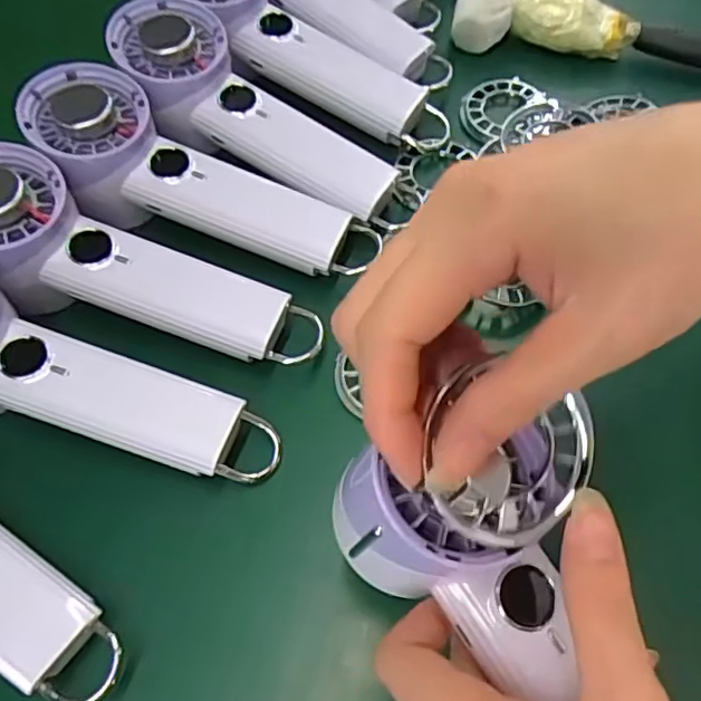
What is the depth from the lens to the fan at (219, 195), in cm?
36.3
